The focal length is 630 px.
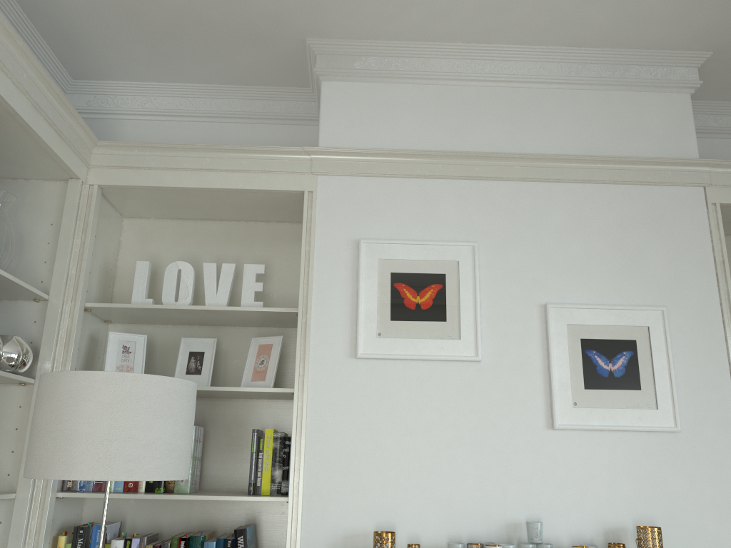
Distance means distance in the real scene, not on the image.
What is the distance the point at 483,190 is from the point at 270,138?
115 centimetres

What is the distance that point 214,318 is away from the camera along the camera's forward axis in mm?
2754

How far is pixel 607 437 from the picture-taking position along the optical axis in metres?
2.44

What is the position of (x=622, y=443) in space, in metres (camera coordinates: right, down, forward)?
(0.99, 0.65, 2.44)

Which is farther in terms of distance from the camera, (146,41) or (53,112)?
(146,41)

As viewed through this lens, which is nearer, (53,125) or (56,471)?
(56,471)

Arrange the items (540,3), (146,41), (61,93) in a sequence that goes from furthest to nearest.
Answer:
(146,41) → (540,3) → (61,93)

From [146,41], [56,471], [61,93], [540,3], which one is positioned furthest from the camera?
[146,41]

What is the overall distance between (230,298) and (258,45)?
46.0 inches

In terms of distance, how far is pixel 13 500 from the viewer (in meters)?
2.29

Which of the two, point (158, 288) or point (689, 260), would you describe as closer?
point (689, 260)

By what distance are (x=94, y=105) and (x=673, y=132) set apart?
2.78 metres

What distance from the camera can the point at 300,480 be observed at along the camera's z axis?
2.37 m

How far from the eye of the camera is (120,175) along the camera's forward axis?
2693 millimetres

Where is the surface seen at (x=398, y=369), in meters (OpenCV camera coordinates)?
(0.13, 0.38, 2.50)

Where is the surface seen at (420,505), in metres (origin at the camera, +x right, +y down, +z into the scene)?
(0.21, 0.86, 2.36)

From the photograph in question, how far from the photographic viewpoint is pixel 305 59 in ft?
9.79

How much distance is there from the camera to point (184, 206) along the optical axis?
9.51ft

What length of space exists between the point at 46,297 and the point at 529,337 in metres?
1.91

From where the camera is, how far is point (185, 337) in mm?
2743

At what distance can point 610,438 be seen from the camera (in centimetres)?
244

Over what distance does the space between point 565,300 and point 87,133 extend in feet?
6.82

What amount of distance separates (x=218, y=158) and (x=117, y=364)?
958 mm
